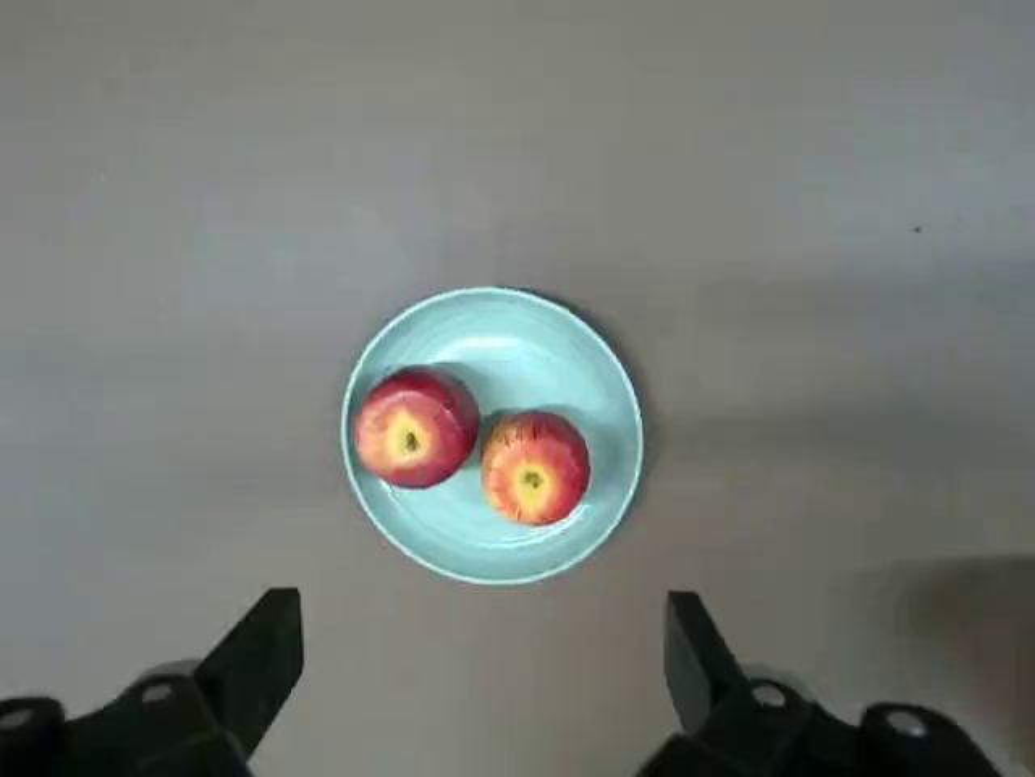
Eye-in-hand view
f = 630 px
- Suppose a gap were cut just big enough for the plate at [523, 352] to drop through. Could the apple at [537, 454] be dropped through it?
= yes
- If the plate at [523, 352] and the apple were each laid flat in a case, which would need the shorter case, the plate at [523, 352] or the apple?
= the apple
